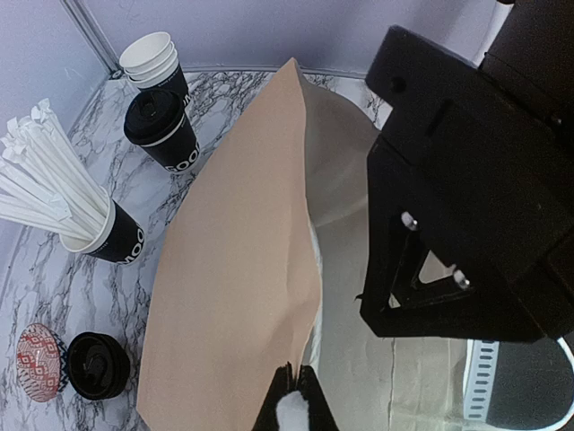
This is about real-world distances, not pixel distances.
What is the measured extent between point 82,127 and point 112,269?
364mm

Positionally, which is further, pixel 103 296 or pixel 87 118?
pixel 87 118

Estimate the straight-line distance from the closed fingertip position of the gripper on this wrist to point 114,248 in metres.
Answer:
0.33

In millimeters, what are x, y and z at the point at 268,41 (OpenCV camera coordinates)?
(-47, -349, 518)

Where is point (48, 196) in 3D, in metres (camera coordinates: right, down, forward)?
(-0.284, -0.030, 0.274)

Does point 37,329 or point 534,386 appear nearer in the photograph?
point 534,386

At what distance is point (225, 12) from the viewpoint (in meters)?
0.47

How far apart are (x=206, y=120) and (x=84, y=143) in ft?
0.94

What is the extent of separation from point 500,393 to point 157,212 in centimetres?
53.4

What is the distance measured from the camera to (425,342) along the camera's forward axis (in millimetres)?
307

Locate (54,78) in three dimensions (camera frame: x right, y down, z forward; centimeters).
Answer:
(-52.5, -31.4, 47.2)

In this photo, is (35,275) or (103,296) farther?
(35,275)

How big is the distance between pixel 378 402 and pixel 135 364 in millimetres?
310

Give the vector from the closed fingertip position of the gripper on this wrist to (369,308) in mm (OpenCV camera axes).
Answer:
(30, -18, 24)

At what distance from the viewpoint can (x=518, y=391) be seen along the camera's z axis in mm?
269

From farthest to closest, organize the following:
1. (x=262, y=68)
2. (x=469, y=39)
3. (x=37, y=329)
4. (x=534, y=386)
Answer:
(x=262, y=68) → (x=469, y=39) → (x=37, y=329) → (x=534, y=386)

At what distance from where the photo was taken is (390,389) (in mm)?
293

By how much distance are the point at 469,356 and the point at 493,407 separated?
0.08 metres

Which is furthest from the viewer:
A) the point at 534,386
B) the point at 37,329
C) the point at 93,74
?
the point at 93,74

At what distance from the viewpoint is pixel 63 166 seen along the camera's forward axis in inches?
10.57

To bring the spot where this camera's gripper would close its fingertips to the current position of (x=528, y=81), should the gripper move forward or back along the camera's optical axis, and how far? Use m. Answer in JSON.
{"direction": "back", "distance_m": 0.048}

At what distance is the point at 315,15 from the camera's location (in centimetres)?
44.7

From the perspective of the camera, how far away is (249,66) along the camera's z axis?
0.57 m

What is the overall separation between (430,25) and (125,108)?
602mm

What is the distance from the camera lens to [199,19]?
49.0cm

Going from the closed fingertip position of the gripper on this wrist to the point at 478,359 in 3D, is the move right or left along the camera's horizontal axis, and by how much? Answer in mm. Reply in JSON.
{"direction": "right", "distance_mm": 226}

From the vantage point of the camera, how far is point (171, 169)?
419 millimetres
